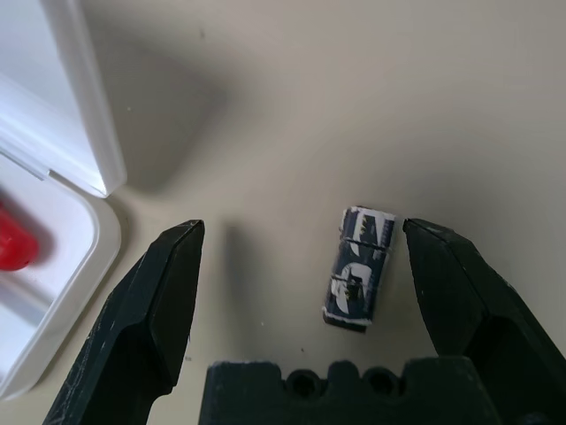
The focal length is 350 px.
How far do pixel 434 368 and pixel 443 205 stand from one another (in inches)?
3.40

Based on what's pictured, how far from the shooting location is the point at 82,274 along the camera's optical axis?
0.432 feet

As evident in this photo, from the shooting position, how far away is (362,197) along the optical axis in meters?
0.135

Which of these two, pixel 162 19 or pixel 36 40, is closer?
pixel 36 40

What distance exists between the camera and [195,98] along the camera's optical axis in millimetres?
146

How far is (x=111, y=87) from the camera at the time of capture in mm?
148

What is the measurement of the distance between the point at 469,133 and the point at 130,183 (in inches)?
5.39

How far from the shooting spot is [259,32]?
14.8 cm

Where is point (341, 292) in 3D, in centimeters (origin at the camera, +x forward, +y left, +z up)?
(12.1, -2.2, -2.8)

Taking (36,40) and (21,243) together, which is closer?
(36,40)

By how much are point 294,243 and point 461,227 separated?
0.064 metres

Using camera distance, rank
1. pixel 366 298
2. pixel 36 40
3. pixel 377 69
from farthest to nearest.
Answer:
pixel 377 69 > pixel 366 298 > pixel 36 40

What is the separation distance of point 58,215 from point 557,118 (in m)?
0.200

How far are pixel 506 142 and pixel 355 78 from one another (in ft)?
0.210

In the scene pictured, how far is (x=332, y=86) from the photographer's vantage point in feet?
0.465

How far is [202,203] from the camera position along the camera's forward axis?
0.140 meters

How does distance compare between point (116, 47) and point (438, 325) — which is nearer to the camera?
point (438, 325)

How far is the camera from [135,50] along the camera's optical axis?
0.490 ft

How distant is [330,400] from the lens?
5.5 cm

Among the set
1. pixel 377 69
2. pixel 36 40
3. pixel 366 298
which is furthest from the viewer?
pixel 377 69

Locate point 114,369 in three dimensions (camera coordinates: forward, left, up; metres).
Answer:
(0.069, 0.033, -0.031)

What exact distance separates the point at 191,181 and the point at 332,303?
0.239ft

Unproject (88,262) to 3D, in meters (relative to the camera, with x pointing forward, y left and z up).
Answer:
(0.132, 0.072, -0.019)
